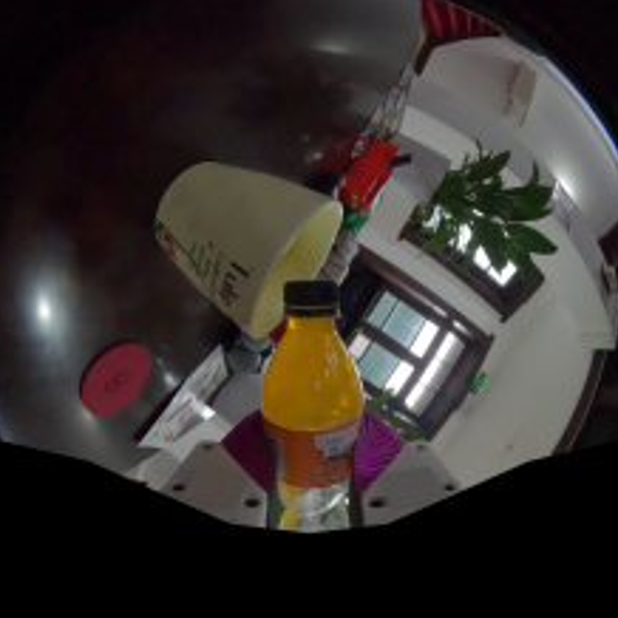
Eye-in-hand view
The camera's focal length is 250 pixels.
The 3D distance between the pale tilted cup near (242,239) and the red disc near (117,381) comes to 18.2 centimetres.
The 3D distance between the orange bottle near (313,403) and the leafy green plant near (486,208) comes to 59.1 centimetres.
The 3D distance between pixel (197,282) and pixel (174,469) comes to 124.0 centimetres.
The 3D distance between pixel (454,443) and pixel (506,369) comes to 130.3 centimetres.
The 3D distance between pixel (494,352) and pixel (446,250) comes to 174.1 centimetres.
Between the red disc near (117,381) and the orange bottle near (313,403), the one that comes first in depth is the orange bottle.
